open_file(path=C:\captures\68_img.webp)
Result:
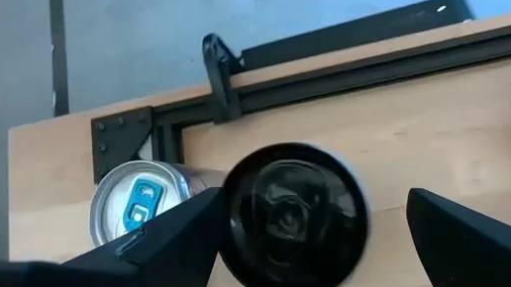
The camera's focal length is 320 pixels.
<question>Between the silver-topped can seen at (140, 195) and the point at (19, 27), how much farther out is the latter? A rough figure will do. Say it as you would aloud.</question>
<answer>one hundred thirty-eight centimetres</answer>
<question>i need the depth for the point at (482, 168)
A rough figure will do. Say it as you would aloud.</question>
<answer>twenty-three centimetres</answer>
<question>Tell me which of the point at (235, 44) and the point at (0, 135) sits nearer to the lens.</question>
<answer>the point at (235, 44)</answer>
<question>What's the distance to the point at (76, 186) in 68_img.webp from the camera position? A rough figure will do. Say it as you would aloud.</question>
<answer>thirty-two centimetres</answer>
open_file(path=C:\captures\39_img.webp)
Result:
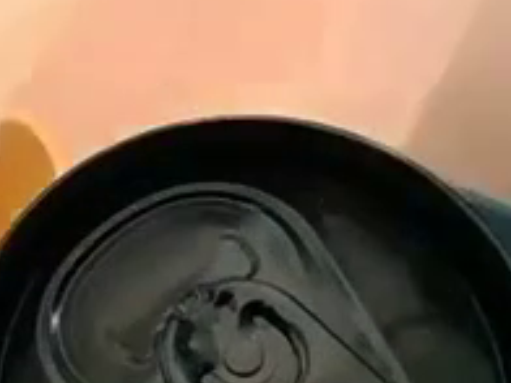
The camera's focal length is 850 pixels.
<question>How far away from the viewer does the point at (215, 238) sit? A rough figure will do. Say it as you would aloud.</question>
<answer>nine centimetres</answer>
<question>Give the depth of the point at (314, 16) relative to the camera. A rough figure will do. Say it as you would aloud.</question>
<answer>thirty-four centimetres</answer>
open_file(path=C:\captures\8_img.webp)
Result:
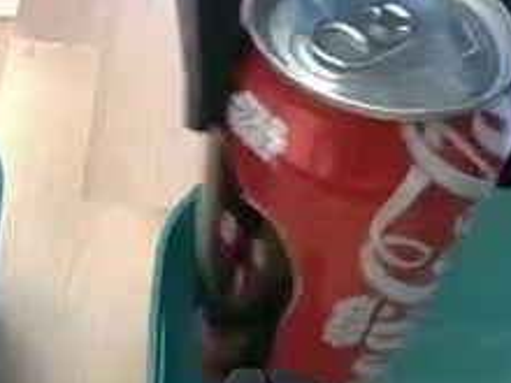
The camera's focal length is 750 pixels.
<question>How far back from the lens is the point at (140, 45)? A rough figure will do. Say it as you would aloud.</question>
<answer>forty centimetres</answer>
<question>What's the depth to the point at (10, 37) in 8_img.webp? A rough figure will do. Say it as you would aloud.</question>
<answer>thirty-eight centimetres</answer>
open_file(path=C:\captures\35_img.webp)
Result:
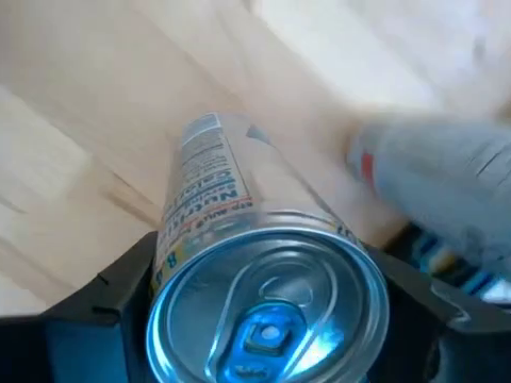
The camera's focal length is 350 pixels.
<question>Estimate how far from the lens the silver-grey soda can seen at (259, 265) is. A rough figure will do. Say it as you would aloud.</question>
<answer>seven centimetres</answer>
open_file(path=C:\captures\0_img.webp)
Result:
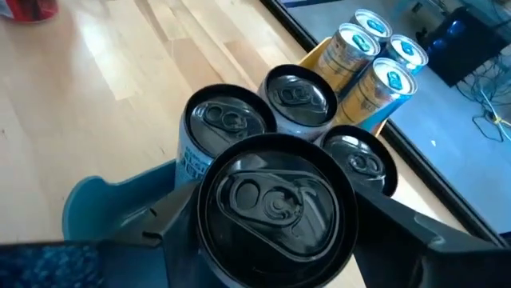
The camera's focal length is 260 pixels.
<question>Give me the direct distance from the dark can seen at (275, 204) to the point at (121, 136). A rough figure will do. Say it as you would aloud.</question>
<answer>twenty-six centimetres</answer>
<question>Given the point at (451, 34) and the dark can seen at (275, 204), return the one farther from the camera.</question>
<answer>the point at (451, 34)</answer>
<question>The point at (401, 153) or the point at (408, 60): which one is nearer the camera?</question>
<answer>the point at (408, 60)</answer>
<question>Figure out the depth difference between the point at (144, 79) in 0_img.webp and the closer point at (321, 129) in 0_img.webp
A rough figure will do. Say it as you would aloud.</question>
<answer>eighteen centimetres</answer>
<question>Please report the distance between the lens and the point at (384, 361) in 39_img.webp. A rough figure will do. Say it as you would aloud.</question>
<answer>nine centimetres</answer>
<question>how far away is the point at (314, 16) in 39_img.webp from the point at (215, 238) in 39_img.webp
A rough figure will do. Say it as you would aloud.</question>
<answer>twenty-six centimetres</answer>
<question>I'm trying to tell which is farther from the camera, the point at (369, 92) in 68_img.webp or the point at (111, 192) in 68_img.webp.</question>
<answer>the point at (369, 92) in 68_img.webp</answer>
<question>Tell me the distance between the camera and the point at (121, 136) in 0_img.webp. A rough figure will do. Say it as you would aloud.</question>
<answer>twenty-nine centimetres</answer>
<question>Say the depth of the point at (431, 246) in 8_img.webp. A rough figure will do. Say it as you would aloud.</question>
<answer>fifteen centimetres</answer>
